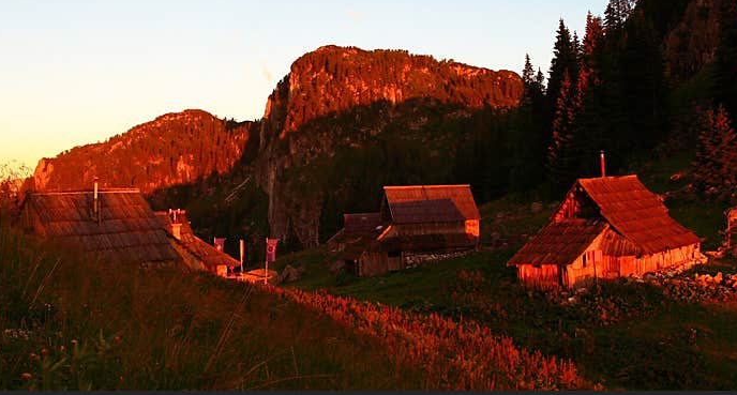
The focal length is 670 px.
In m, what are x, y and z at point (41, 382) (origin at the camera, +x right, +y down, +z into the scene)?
(-2.49, 1.41, 5.16)

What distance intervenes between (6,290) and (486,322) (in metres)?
22.2

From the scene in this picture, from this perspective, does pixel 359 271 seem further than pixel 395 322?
Yes

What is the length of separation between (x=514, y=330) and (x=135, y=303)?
20.0 metres

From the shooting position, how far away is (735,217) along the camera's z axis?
1499 inches

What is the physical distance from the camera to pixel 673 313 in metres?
25.1

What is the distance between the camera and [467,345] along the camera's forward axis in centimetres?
1342

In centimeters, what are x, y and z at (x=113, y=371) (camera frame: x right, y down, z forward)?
(-203, 139, 538)

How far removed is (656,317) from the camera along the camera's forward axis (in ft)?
82.0

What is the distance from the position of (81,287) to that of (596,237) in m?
28.2

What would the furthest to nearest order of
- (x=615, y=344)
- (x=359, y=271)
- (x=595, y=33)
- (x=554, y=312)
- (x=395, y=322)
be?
1. (x=595, y=33)
2. (x=359, y=271)
3. (x=554, y=312)
4. (x=615, y=344)
5. (x=395, y=322)

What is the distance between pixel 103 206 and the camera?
3094 cm

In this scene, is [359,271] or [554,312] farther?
[359,271]

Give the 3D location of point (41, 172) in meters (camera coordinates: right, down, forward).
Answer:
(-11.44, -0.85, 23.87)

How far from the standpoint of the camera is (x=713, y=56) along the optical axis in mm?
69701

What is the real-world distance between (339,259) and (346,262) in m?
7.15

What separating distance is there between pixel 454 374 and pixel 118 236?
24.8m

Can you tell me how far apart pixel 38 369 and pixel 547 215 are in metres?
55.2

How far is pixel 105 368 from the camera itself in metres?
5.35

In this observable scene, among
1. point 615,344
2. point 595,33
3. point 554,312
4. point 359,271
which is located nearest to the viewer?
point 615,344

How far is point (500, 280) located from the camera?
116 ft

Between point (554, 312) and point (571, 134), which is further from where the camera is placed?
point (571, 134)

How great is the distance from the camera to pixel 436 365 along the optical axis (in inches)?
348
